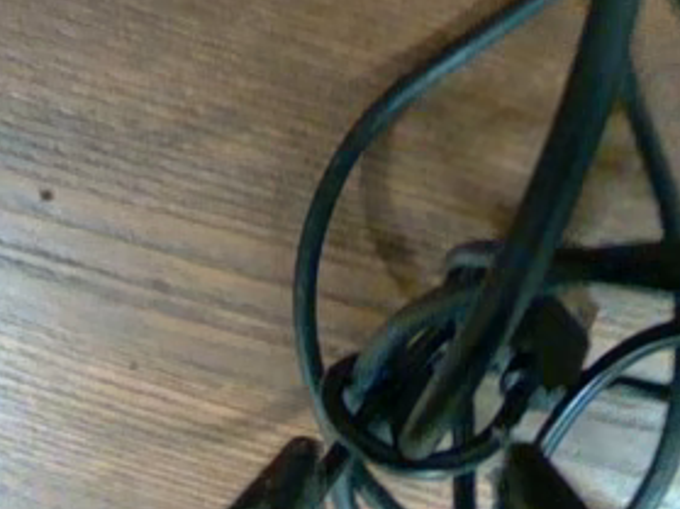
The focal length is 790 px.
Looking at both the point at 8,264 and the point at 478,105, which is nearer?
the point at 478,105

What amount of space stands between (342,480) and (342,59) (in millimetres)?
80

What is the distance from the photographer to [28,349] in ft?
0.546

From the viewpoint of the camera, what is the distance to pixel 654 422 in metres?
0.156

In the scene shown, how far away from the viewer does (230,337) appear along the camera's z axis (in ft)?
0.527

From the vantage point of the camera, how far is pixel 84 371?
166 millimetres

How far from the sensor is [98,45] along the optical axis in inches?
5.76

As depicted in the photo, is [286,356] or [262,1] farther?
[286,356]

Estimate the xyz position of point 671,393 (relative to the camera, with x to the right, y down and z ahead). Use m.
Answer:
(0.064, 0.027, 0.149)

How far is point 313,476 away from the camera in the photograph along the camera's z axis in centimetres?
8.4

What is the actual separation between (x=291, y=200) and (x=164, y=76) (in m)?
0.032

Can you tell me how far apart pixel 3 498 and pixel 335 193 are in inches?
3.86

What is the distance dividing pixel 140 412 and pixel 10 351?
0.092 feet

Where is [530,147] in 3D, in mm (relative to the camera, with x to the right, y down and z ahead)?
(35, -20, 142)

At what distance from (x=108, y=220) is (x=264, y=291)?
0.106ft

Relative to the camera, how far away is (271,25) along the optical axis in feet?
0.464

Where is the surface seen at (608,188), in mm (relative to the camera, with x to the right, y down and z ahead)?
(50, -12, 143)

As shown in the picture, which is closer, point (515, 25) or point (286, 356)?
point (515, 25)

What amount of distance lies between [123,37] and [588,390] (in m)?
0.107

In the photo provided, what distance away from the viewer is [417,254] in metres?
0.151

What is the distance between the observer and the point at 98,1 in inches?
5.66
